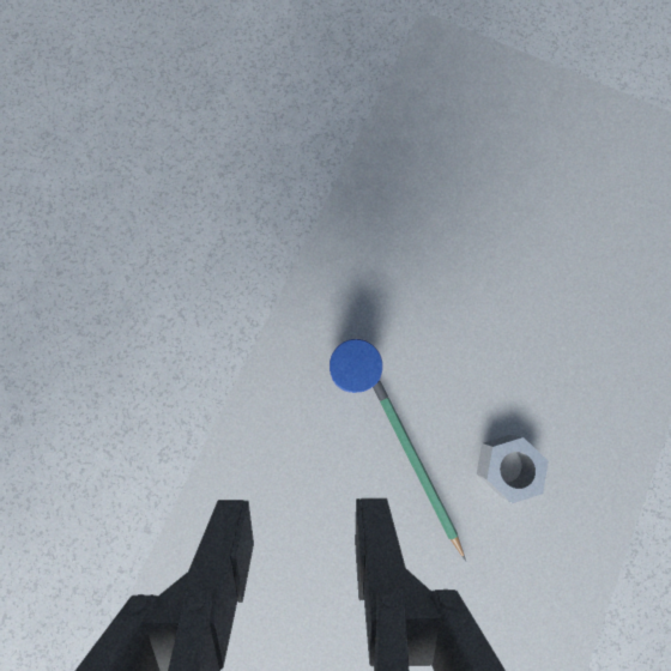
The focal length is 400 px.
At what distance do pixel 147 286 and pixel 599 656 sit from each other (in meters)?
0.417

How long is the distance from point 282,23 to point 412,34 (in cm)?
11.2

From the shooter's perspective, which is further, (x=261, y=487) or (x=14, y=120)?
(x=14, y=120)

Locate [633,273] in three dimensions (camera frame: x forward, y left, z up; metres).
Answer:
(0.311, -0.233, 0.048)

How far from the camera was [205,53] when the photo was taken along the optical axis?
0.337 metres

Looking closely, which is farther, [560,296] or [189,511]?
[560,296]

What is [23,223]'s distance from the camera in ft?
1.033

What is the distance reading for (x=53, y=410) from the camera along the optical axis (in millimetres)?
294

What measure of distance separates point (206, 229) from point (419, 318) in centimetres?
18.1

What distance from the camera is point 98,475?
28.8cm

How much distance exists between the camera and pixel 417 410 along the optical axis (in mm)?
295

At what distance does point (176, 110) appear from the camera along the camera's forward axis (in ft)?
1.081

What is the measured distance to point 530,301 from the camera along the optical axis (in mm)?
307

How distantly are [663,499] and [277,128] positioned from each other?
0.408m

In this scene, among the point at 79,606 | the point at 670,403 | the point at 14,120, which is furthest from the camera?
the point at 14,120

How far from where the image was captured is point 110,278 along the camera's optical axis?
0.309m

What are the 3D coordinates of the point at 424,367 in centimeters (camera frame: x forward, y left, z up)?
(30.0, -6.7, -2.4)
